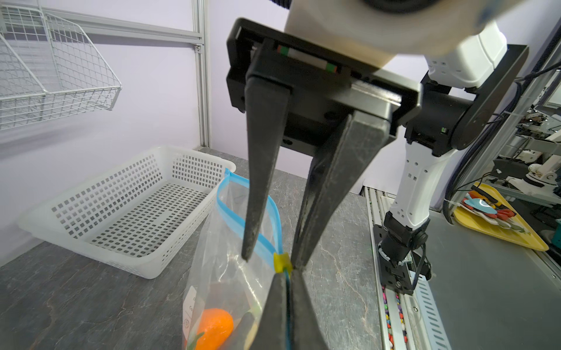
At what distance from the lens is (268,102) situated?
0.087 metres

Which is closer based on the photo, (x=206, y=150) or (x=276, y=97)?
(x=276, y=97)

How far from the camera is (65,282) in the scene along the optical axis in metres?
0.362

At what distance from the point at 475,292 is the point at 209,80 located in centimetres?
104.6

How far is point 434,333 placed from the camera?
393 mm

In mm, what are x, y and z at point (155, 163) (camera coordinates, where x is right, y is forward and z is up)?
(-386, 592, 26)

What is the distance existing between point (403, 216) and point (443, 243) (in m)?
0.322

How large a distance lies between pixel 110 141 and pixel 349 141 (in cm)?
67.7

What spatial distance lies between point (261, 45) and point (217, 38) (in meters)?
0.794

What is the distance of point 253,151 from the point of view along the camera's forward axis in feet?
0.292

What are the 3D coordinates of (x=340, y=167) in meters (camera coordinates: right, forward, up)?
(0.025, 0.089, 0.002)

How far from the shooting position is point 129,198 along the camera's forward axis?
1.703 ft

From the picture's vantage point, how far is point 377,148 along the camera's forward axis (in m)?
0.089

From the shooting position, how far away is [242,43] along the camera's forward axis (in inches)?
3.89

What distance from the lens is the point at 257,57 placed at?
8.9cm

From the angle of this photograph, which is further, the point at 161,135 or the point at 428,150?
the point at 161,135

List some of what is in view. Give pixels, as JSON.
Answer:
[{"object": "yellow slider", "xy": [282, 262]}, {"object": "zipper", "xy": [234, 216]}]

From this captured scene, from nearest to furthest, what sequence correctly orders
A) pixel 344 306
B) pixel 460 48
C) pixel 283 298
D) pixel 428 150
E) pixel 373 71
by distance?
pixel 283 298 → pixel 373 71 → pixel 460 48 → pixel 428 150 → pixel 344 306
